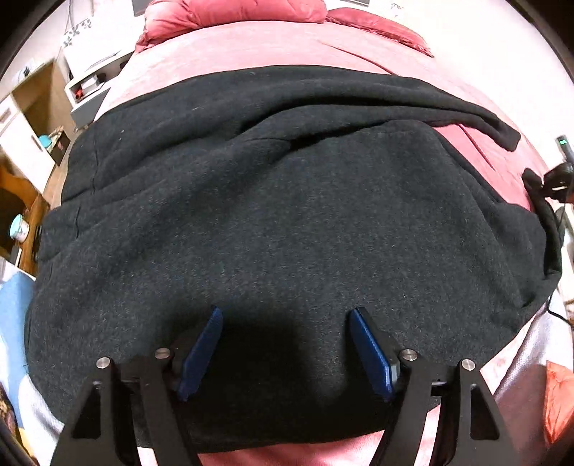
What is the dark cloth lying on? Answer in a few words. A pink cover, apparently on a bed
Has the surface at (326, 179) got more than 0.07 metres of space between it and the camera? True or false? True
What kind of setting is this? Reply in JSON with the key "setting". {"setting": "a room, apparently a bedroom"}
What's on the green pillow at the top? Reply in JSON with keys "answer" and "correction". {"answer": null, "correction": "The pillow-like thing at the top is pinkish red, not green, and nothing is plainly seen on it."}
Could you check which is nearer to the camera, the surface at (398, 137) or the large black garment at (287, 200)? The large black garment at (287, 200)
